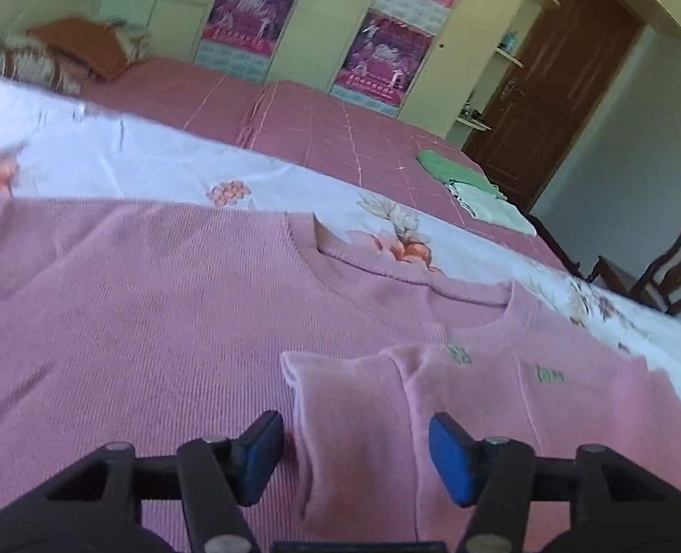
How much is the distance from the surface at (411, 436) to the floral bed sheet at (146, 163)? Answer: 0.238 meters
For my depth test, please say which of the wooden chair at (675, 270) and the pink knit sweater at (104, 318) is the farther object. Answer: the wooden chair
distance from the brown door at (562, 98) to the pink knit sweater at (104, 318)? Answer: 3.340 meters
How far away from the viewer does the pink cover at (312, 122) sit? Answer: 1.354 meters
